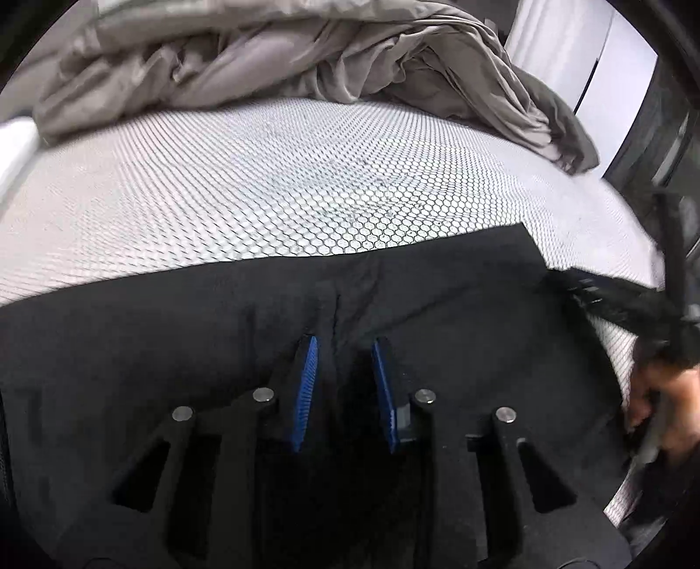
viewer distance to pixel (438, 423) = 67 mm
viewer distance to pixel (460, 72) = 407 mm
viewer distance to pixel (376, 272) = 198 mm
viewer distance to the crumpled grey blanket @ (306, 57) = 364 mm
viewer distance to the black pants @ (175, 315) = 149 mm
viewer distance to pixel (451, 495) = 42 mm
